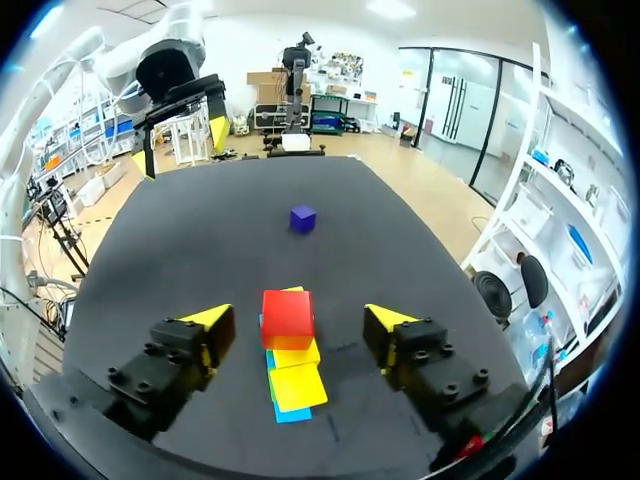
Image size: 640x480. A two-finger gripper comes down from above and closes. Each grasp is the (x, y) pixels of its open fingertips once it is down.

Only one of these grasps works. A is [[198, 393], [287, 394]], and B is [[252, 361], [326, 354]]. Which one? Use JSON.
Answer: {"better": "B", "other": "slips"}

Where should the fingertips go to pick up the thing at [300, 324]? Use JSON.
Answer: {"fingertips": [[250, 362], [329, 352]]}

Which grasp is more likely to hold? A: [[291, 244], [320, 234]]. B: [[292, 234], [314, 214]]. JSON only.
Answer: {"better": "B", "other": "misses"}

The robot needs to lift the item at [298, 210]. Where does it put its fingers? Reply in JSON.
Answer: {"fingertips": [[283, 214], [322, 233]]}

